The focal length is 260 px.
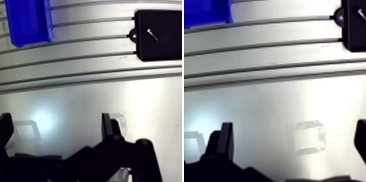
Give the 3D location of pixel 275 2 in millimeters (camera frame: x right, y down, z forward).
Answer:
(2, -178, 491)

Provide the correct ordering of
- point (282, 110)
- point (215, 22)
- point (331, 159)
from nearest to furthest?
point (215, 22)
point (282, 110)
point (331, 159)

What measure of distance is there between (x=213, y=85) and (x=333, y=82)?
268mm

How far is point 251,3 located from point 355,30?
0.754ft

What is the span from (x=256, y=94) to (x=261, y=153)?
0.161 metres

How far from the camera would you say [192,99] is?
543 mm

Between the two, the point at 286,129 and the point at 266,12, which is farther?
the point at 286,129

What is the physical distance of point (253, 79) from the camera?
553mm

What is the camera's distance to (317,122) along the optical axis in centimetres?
59.9

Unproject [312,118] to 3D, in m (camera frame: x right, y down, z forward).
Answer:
(0.089, 0.063, 0.594)

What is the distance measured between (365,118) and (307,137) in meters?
0.157

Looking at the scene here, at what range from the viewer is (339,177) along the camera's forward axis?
2.237 ft

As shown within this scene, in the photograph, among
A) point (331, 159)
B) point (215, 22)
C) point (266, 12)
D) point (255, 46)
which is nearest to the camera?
point (215, 22)

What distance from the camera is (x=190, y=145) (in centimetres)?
59.2

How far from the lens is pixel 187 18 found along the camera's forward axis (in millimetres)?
458

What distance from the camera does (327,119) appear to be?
0.599 m

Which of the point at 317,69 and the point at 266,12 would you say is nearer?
the point at 266,12

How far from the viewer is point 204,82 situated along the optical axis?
54.3cm

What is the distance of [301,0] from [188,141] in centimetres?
41.7

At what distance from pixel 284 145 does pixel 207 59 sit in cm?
27.8

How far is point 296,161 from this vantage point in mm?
640

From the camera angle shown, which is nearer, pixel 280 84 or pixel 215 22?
pixel 215 22

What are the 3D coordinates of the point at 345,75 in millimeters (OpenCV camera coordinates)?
(159, -35, 561)
